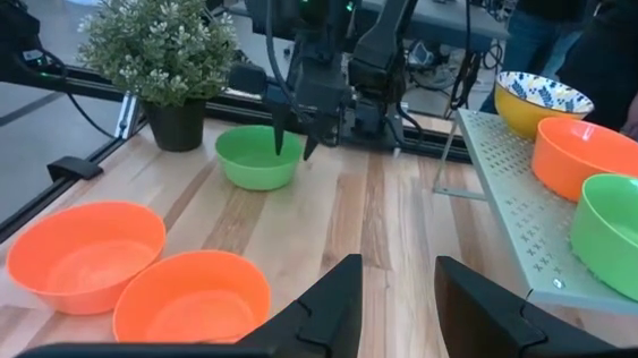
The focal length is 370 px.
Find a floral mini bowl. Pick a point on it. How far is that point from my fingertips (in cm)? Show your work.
Where the fingertips would meet: pixel (399, 270), depth: about 10.9 cm
Floral mini bowl: pixel (522, 109), depth: about 41.6 cm
Forward = object depth - fingertip depth = 41.6 - 10.9 = 30.7 cm
Right of the fingertips: about 17.0 cm
Down from the fingertips: about -13.1 cm
Total distance = sqrt(forward^2 + right^2 + down^2) = sqrt(30.7^2 + 17.0^2 + (-13.1)^2) = 37.5 cm
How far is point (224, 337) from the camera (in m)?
0.328
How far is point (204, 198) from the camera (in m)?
0.475
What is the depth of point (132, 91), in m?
0.440
